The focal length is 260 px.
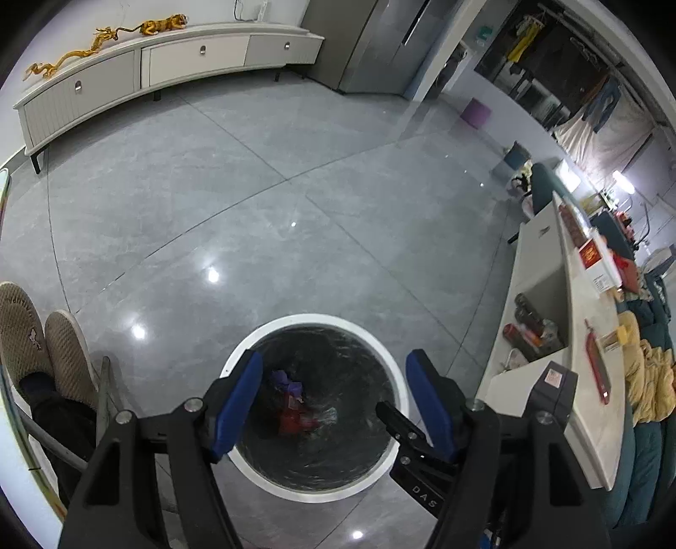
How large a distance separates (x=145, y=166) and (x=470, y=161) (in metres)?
2.031

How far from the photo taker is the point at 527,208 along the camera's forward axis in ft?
5.683

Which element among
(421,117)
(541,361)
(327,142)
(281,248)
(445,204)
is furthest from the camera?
(421,117)

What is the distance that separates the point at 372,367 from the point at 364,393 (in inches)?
2.27

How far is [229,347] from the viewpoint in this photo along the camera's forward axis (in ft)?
1.716

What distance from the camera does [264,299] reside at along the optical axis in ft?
1.981

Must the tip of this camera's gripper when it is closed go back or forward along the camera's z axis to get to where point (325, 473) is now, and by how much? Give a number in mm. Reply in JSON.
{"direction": "forward", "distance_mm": 164}

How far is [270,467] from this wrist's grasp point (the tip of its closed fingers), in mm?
257

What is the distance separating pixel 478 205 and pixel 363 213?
86.9 cm

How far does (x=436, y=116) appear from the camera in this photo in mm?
1996

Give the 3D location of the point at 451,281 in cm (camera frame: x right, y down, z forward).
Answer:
(41.8, -1.0, 85.9)

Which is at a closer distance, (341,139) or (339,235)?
(339,235)

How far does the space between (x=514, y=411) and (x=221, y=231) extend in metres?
0.825

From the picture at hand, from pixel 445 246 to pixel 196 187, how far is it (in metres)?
0.913

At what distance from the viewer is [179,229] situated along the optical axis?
1.999 feet

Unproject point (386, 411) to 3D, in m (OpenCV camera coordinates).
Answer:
(0.043, 0.105, 0.194)

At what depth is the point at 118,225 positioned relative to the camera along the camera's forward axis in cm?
54.3

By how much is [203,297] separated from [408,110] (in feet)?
6.894

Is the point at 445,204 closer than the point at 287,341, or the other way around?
the point at 287,341

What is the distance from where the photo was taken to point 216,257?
2.002 feet

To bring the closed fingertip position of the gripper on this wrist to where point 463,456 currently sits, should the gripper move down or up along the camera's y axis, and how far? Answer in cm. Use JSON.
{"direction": "down", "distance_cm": 1.7}

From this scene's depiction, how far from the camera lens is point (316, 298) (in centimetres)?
65.1

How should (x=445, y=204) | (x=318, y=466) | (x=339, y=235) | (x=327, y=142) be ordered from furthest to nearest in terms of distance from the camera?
(x=445, y=204) > (x=327, y=142) > (x=339, y=235) > (x=318, y=466)

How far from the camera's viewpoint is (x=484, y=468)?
0.152 feet

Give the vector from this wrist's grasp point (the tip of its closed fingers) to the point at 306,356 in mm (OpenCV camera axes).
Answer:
(-45, 83, 282)

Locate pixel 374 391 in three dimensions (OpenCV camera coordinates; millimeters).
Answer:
(59, 160, 363)

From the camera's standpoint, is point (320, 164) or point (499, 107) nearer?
point (320, 164)
